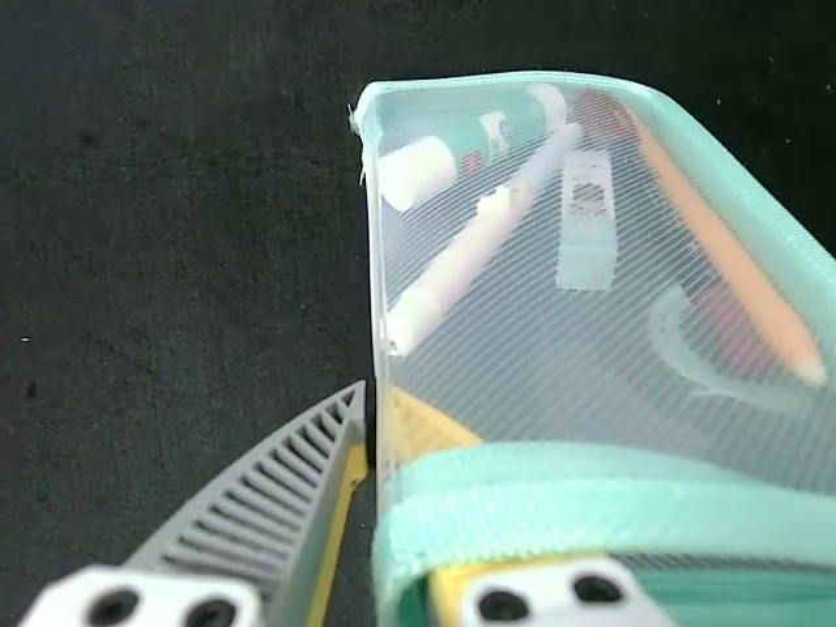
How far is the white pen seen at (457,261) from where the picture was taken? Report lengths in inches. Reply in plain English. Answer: The distance between the lens and the white pen seen at (457,261) is 8.7 inches.
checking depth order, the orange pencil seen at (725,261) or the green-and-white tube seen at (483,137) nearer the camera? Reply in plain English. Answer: Measured from the camera, the closer of the orange pencil seen at (725,261) and the green-and-white tube seen at (483,137) is the orange pencil.
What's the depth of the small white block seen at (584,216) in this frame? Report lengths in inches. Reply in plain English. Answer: Seen from the camera, the small white block seen at (584,216) lies at a depth of 9.0 inches.
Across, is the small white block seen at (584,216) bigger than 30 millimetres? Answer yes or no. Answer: No
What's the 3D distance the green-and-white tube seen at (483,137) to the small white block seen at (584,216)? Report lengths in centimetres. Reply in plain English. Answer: A string stretched from the green-and-white tube seen at (483,137) to the small white block seen at (584,216) would measure 5.2 centimetres.
